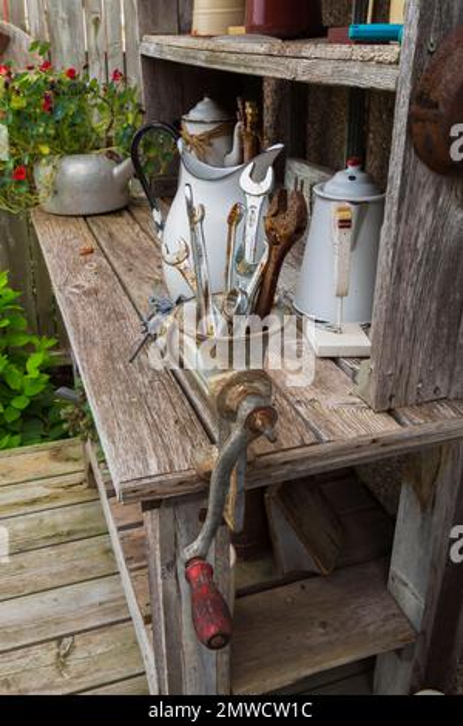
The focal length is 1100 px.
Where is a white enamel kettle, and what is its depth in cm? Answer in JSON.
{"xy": [343, 249], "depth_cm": 138.6}
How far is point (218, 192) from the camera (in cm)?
151.7
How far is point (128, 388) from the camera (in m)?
1.380
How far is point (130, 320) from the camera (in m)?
1.560
